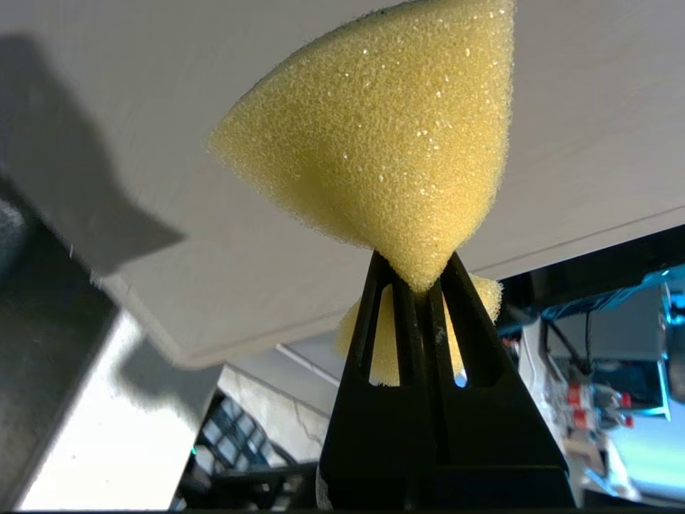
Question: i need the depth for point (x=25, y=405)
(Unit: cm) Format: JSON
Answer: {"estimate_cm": 28.6}

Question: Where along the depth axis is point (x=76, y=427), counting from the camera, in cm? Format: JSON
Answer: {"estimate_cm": 30.0}

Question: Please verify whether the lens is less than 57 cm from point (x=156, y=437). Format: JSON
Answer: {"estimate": true}

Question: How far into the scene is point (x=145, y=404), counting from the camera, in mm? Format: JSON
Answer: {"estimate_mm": 340}

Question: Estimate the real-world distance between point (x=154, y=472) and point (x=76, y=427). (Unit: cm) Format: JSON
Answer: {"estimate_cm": 6.9}

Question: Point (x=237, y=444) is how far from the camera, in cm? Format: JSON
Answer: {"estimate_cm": 104.3}

